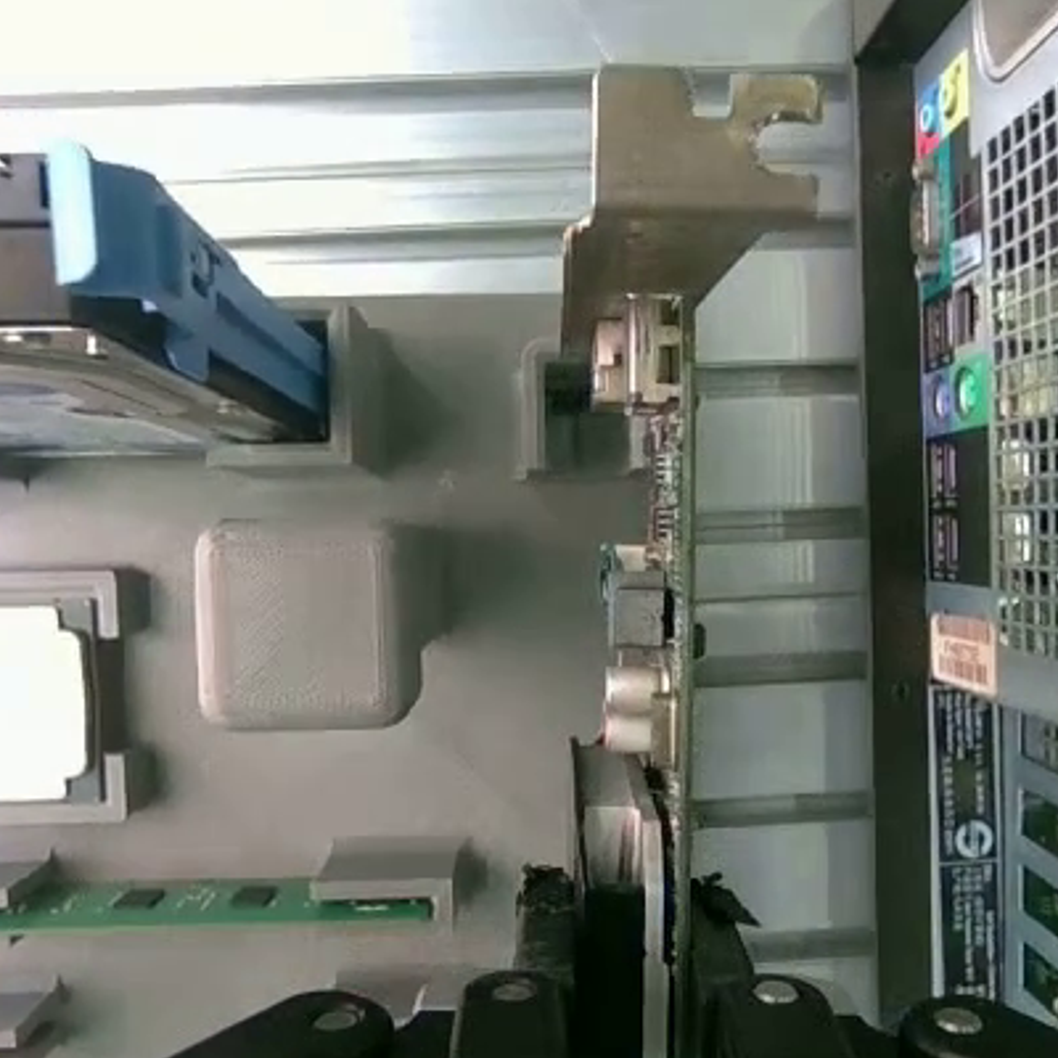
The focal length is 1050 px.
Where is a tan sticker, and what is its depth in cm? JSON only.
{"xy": [964, 641], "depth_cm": 25.2}
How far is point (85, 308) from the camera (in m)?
0.130
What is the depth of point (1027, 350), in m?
0.218
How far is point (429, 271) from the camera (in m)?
0.283
